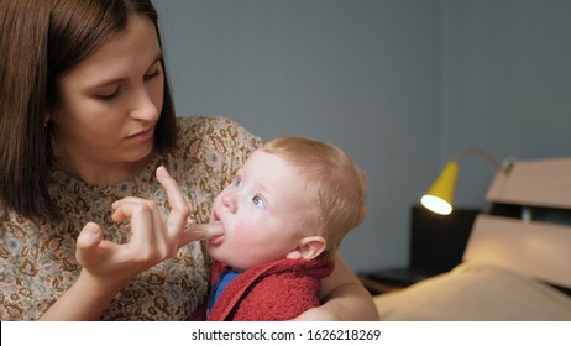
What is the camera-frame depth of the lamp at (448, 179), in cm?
190.3
